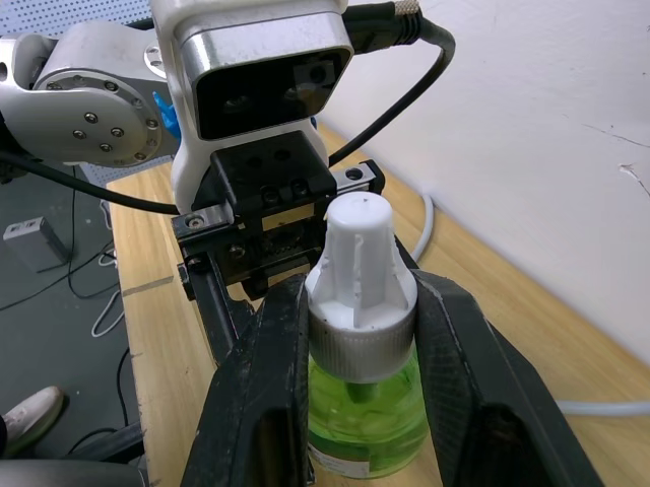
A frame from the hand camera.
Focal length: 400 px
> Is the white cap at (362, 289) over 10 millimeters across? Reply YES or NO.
YES
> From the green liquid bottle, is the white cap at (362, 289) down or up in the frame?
Up
